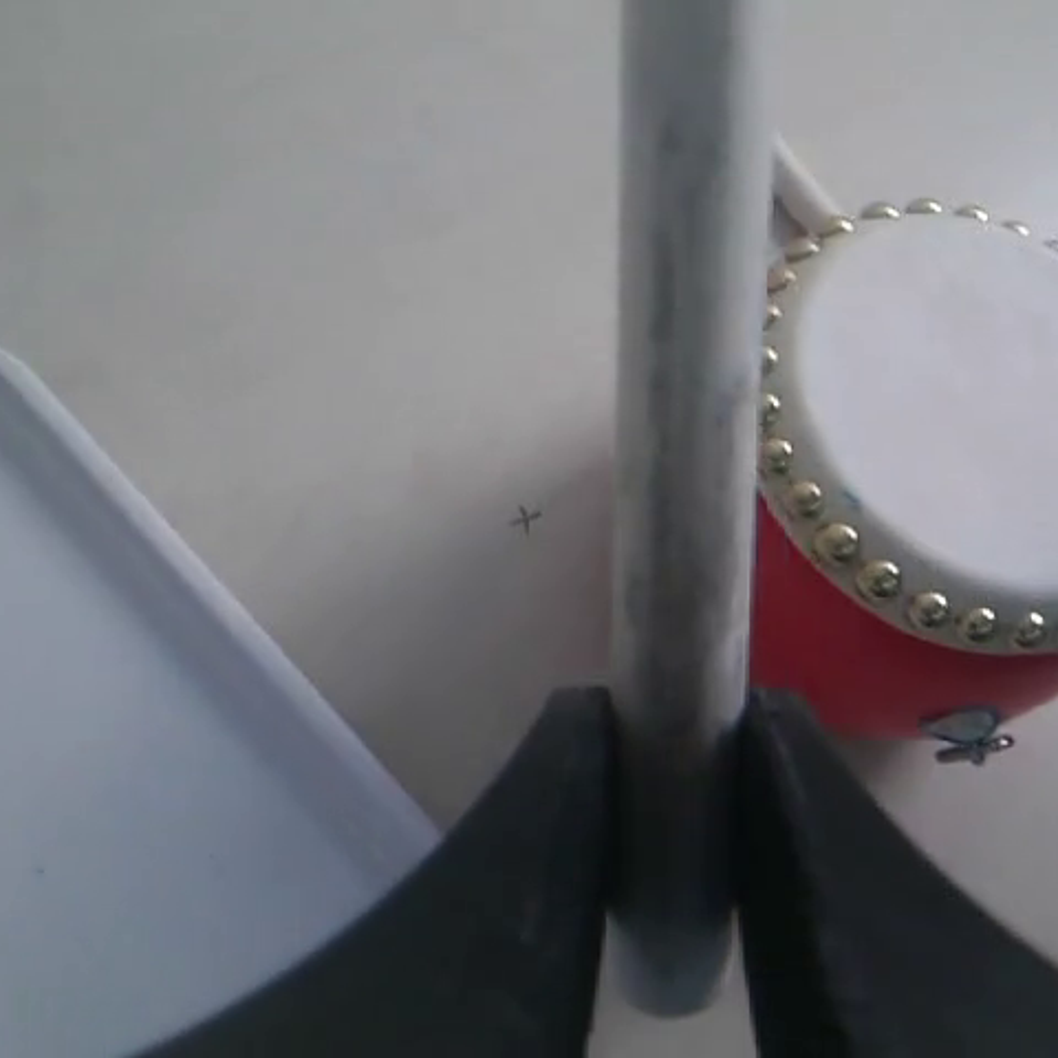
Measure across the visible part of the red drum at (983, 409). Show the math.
Real span ≈ 13.8 cm
Edge pixels: (971, 759), (991, 219)
Span in the image = √((991 - 971)² + (759 - 219)²) = 540 px
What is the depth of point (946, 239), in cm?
27.5
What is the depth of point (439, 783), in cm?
28.7
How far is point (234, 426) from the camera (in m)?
0.31
